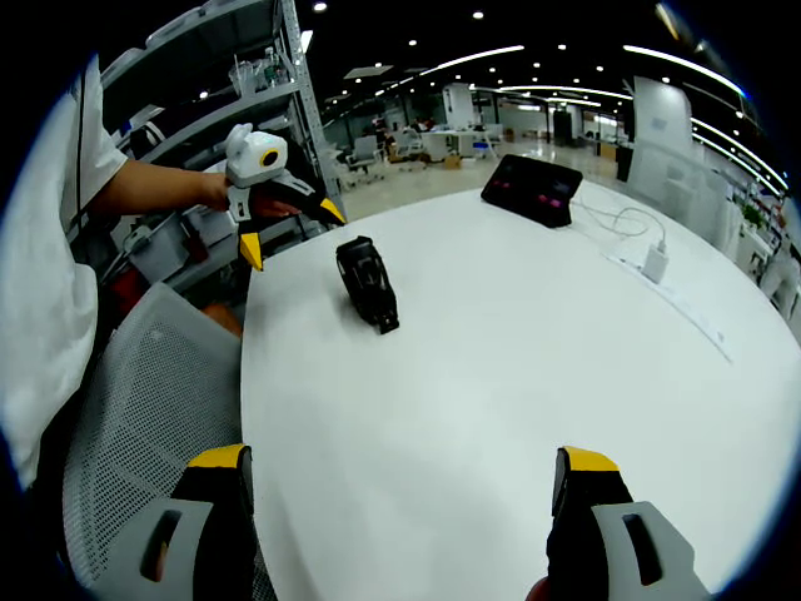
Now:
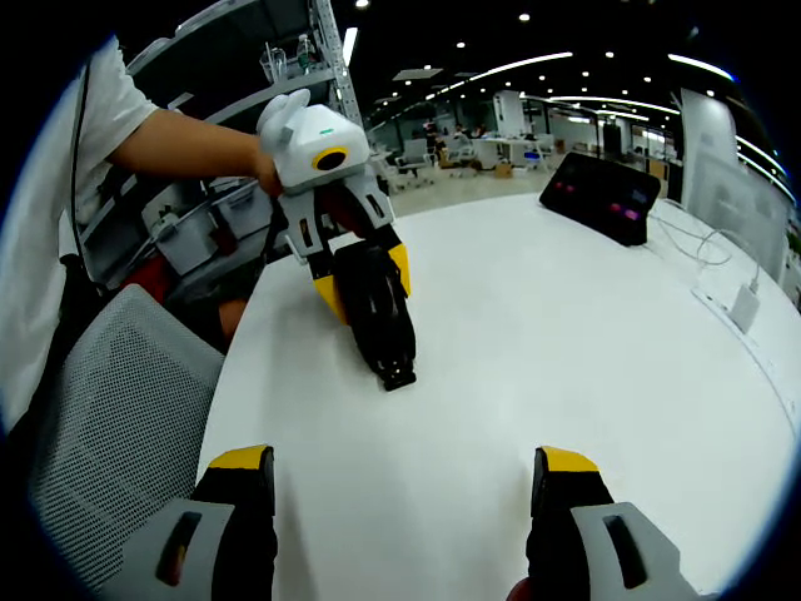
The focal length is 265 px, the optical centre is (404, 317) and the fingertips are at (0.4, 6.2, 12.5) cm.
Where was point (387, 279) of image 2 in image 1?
[376, 261]
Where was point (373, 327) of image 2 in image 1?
[371, 298]
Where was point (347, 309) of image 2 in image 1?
[351, 287]
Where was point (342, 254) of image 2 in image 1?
[341, 249]
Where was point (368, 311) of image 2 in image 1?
[367, 283]
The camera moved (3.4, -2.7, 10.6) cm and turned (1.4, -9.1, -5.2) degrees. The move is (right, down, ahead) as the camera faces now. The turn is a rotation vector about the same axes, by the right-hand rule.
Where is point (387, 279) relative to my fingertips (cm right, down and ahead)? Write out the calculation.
In image 1: (376, 261)
Lens distortion: small
Without the rotation = (376, 261) rotated by (-1.4, 9.1, 5.2) degrees = (423, 267)
Shift in x = 423 - 387 = 36 px
Pixels from centre = 423 - 404 = 19 px
Depth = (focal length * move right - pixels from centre * move ahead) / shift = (265 * 3.4 - 19 * 10.6) / 36 = (901 - 201.4) / 36 = 699.6 / 36 = 19.4 cm
Right of the camera = (x - centre x) * depth / focal length = (387 - 404) * 19.4 / 265 = -1.2 cm
Down from the camera = (y - centre y) * depth / focal length = (279 - 317) * 19.4 / 265 = -2.8 cm
Offset = (right, down, depth) - fingertips = (-1.2, -2.8, 19.4) - (0.4, 6.2, 12.5) = (-1.6, -9.0, 6.9) cm
Between the fingers? no
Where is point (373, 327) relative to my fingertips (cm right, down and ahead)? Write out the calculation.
In image 1: (371, 298)
Lens distortion: small
Without the rotation = (371, 298) rotated by (-1.4, 9.1, 5.2) degrees = (415, 304)
Shift in x = 415 - 373 = 42 px
Pixels from centre = 415 - 404 = 11 px
Depth = (focal length * move right - pixels from centre * move ahead) / shift = (265 * 3.4 - 11 * 10.6) / 42 = (901 - 116.6) / 42 = 784.4 / 42 = 18.7 cm
Right of the camera = (x - centre x) * depth / focal length = (373 - 404) * 18.7 / 265 = -2.2 cm
Down from the camera = (y - centre y) * depth / focal length = (327 - 317) * 18.7 / 265 = 0.7 cm
Offset = (right, down, depth) - fingertips = (-2.2, 0.7, 18.7) - (0.4, 6.2, 12.5) = (-2.6, -5.5, 6.2) cm
Between the fingers? no
